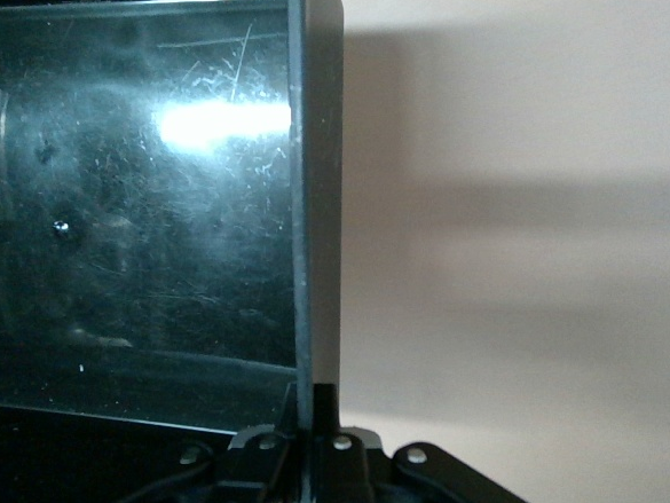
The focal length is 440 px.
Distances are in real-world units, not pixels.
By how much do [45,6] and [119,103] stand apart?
0.172 feet

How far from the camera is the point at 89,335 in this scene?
248mm

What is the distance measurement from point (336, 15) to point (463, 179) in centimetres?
14.6

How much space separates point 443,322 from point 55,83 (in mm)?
260

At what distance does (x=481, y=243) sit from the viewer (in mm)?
278

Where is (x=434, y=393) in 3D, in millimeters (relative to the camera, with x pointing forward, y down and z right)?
(318, 103, 72)

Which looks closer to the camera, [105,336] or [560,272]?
[105,336]

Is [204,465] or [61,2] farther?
[61,2]

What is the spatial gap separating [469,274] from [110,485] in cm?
22.7

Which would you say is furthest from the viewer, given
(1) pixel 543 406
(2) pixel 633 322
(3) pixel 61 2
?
(1) pixel 543 406

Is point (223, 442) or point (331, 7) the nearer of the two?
point (331, 7)

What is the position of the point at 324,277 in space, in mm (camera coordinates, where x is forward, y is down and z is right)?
(149, 9, -3)

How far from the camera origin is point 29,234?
236mm

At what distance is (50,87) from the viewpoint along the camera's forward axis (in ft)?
0.703

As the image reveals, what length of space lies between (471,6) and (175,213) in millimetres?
194

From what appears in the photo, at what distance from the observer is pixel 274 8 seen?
190 mm

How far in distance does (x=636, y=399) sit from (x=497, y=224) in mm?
151

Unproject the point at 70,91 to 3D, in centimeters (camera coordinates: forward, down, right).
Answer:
(21.3, -7.7, -12.7)

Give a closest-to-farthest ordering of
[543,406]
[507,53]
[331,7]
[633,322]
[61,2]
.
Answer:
[331,7] < [61,2] < [507,53] < [633,322] < [543,406]

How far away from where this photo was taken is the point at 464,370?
30.7 cm

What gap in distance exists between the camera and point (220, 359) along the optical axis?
9.41 inches

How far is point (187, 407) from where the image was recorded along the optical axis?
23.8 centimetres

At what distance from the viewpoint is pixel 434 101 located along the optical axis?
259 mm
